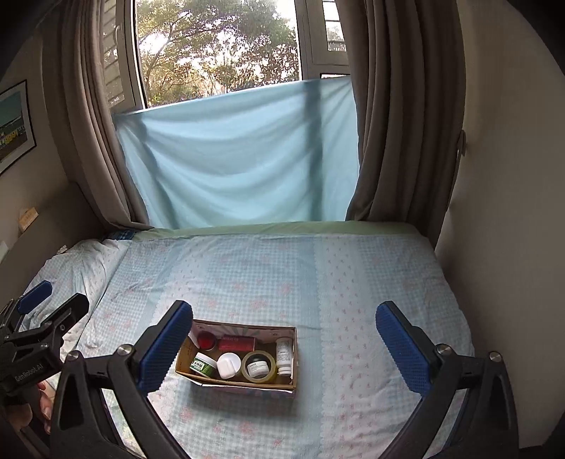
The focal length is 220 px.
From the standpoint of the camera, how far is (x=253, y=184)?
1113 mm

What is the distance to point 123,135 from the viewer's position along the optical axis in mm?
902

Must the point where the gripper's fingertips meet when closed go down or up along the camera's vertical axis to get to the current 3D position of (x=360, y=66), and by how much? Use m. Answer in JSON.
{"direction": "up", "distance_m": 0.680}

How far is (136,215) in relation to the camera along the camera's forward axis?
1131 millimetres

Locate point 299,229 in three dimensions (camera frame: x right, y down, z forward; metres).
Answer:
(0.075, -0.055, 0.961)

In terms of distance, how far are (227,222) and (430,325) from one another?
116.9 centimetres

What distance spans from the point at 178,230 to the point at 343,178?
90.0cm

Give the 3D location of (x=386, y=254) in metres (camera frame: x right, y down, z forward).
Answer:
(0.415, 0.049, 0.795)

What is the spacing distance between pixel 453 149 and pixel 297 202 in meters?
0.852

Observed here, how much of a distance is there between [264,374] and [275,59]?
120.1cm

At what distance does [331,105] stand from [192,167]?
0.777 m

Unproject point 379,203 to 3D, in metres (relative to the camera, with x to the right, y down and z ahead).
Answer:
(0.437, -0.170, 0.897)

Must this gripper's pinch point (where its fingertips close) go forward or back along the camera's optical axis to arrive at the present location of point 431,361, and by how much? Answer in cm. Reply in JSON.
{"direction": "back", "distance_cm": 6.8}

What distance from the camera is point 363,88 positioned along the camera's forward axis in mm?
620

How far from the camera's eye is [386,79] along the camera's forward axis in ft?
1.735

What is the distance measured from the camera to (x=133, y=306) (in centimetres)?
71.6

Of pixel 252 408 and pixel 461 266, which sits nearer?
pixel 252 408

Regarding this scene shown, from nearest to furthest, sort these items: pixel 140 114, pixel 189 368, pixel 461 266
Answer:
pixel 189 368 < pixel 461 266 < pixel 140 114

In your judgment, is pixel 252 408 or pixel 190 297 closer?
pixel 252 408

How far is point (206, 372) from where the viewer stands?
18.92 inches

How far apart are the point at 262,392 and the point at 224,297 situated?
36.8 cm

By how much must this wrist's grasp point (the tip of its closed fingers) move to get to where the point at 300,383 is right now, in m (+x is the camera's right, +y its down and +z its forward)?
(0.049, 0.351, 0.369)

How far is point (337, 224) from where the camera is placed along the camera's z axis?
96.1cm

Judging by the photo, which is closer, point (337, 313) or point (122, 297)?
point (337, 313)

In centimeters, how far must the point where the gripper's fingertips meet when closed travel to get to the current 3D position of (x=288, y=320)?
56.1

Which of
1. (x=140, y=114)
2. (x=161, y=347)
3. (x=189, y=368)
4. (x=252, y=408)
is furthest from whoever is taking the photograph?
(x=140, y=114)

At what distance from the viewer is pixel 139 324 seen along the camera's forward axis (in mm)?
653
